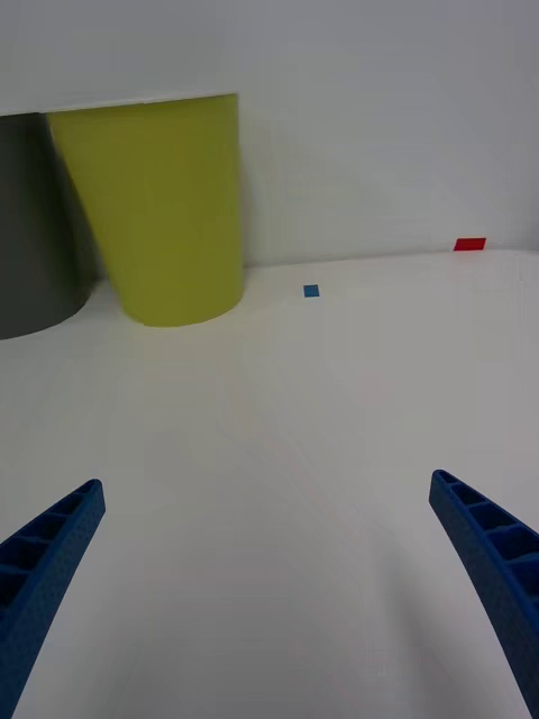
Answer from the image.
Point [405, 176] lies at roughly 0.60 m from the camera.
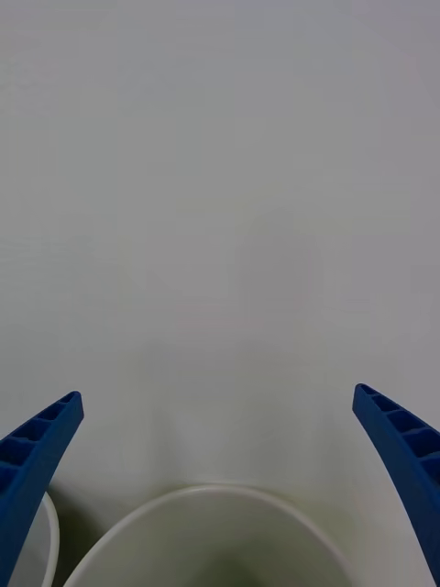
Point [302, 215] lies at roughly 0.25 m from the camera.
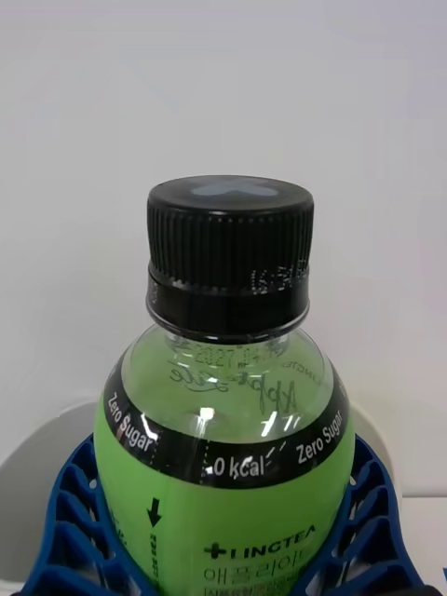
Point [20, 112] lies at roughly 0.33 m from the camera.
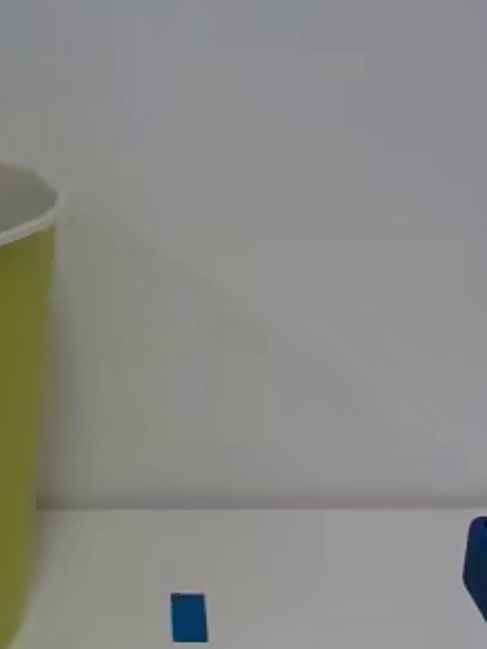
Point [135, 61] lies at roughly 0.47 m from the camera.
